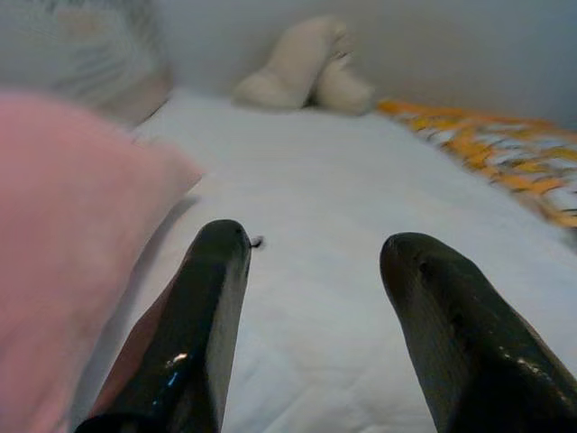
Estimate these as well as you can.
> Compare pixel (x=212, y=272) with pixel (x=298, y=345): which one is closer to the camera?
Pixel (x=212, y=272).
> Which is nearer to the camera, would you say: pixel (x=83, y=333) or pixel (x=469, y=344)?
Pixel (x=469, y=344).
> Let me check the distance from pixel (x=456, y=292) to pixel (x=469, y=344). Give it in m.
0.010 m.
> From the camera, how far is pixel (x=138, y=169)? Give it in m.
0.348 m.
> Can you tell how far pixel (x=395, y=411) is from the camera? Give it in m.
0.296 m.
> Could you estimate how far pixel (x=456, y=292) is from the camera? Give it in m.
0.069 m.
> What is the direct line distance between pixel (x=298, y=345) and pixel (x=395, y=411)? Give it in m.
0.092 m.
